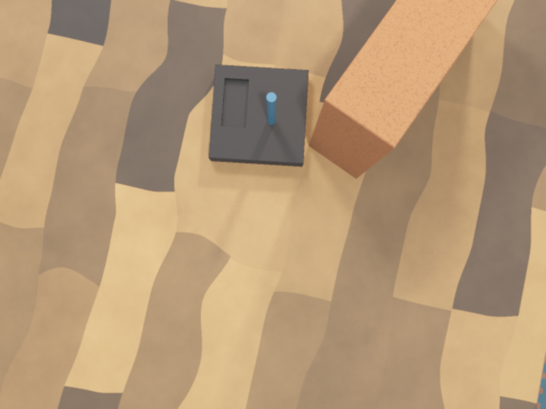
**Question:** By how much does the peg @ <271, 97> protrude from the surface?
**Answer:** around 6.6 centimeters

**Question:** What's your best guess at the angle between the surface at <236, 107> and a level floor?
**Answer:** around 0°

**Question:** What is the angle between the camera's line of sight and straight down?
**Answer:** around 5°

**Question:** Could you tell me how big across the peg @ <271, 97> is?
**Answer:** around 0.8 centimeters

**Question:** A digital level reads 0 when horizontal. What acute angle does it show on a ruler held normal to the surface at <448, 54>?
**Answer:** around 90°

